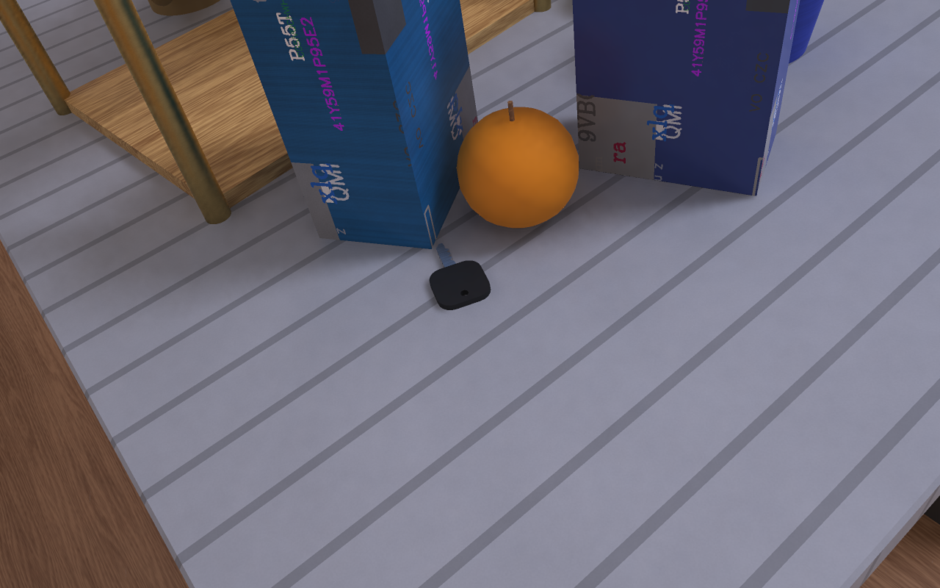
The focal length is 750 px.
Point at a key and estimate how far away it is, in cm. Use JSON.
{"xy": [458, 281], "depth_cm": 37.4}
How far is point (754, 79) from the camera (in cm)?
34.8
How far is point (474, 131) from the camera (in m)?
0.375
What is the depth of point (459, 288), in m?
0.371
